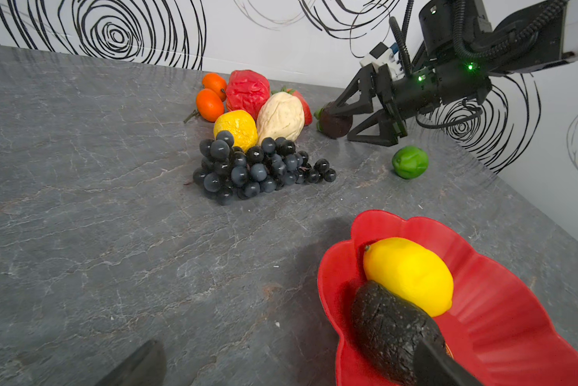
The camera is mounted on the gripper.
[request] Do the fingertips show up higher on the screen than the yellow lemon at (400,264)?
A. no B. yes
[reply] A
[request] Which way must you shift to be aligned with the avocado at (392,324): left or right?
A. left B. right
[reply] B
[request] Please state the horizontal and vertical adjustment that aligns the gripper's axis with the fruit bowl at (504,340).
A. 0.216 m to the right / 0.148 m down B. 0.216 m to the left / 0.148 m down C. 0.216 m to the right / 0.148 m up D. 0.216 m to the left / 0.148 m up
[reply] A
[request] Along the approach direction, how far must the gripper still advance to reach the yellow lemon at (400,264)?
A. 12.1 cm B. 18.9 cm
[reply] A
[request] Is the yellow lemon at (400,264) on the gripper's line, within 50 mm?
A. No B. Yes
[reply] A
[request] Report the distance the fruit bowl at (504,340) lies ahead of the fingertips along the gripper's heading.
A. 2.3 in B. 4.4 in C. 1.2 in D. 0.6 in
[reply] B
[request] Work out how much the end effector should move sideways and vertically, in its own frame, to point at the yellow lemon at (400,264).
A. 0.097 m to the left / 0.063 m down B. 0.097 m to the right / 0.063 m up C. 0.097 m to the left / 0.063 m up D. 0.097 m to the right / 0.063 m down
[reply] D
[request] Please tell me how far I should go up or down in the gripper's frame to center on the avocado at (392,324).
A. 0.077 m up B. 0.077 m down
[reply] B
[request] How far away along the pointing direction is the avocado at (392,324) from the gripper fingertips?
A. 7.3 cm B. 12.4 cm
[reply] A
